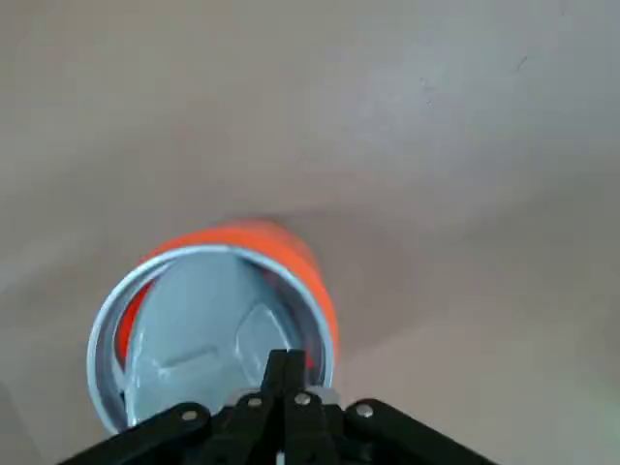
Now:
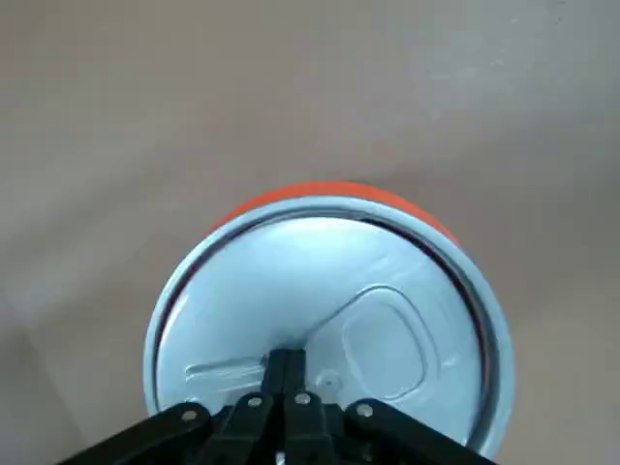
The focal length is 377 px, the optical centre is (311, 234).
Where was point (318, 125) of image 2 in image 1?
[247, 163]
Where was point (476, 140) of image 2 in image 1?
[370, 182]
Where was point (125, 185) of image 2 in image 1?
[82, 203]
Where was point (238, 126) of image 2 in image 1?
[181, 160]
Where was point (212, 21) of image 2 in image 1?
[163, 73]
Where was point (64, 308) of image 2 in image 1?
[20, 306]
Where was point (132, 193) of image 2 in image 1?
[87, 209]
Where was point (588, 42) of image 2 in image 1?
[452, 114]
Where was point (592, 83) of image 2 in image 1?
[455, 145]
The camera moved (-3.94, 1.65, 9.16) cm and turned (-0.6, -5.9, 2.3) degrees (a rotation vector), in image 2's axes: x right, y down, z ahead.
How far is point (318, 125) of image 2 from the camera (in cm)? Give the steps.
In image 1: (247, 163)
Lens distortion: small
Corrected for the turn = (247, 163) rotated by (0.6, 5.9, -2.3) degrees = (283, 162)
Parallax in y = 162 - 125 = 37 px
Pixels from centre = 162 - 234 = -72 px
Depth = (focal length × move down - pixels from centre × move ahead) / parallax = (377 × 1.65 - (-72) × 9.16) / 37 = (622.05 - (-659.52)) / 37 = 1281.57 / 37 = 34.6 cm
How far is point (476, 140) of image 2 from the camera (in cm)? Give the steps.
In image 1: (370, 182)
Lens distortion: small
Corrected for the turn = (370, 182) rotated by (0.6, 5.9, -2.3) degrees = (408, 174)
Parallax in x = 408 - 476 = -68 px
Pixels from centre = 408 - 311 = 97 px
Depth = (focal length × move right - pixels from centre × move ahead) / parallax = (377 × (-3.94) - 97 × 9.16) / (-68) = (-1485.38 - 888.52) / (-68) = -2373.9 / (-68) = 34.9 cm
